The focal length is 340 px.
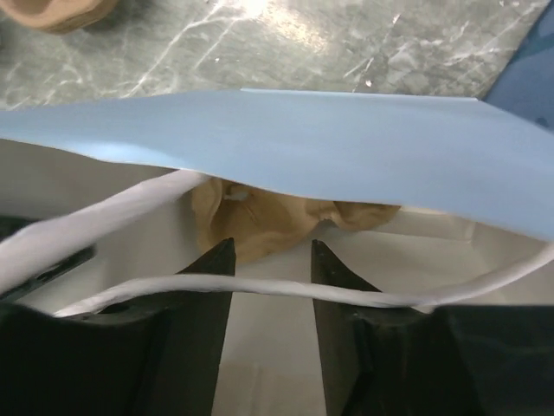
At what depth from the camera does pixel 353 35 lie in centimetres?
30.0

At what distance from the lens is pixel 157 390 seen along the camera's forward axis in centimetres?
6.7

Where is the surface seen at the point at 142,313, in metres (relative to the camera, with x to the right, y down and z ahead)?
(-0.030, 0.023, 0.073)

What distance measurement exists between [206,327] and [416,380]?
0.071m

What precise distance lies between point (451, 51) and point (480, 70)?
3.1 centimetres

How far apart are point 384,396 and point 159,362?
1.60 inches

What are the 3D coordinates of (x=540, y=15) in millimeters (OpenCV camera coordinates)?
(210, -156, 276)

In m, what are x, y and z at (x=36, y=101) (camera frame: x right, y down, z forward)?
(-0.261, -0.110, 0.355)

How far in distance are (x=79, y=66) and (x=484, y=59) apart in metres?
0.383

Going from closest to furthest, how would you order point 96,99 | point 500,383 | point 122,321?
1. point 500,383
2. point 122,321
3. point 96,99

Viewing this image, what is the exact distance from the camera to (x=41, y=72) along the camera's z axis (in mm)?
345

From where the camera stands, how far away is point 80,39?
330 millimetres

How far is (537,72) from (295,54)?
20.5 centimetres

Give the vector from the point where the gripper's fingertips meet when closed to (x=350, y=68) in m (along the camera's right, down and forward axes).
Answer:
(0.066, -0.143, 0.159)

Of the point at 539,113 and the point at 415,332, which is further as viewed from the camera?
the point at 539,113

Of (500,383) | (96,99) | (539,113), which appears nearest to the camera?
(500,383)

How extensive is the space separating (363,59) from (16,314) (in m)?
0.321

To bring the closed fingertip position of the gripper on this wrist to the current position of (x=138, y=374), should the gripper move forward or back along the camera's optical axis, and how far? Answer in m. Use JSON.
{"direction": "back", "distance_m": 0.091}

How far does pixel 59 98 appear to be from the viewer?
0.351m

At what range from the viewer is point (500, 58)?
0.954ft

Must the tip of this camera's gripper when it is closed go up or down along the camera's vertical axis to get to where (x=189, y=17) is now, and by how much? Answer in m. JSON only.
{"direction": "up", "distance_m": 0.193}

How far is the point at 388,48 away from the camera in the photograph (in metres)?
0.300

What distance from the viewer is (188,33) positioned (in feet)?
1.037

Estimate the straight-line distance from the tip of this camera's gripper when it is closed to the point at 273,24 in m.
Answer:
0.239

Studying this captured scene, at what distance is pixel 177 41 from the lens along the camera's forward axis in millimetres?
319

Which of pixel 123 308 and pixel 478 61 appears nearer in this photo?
pixel 123 308
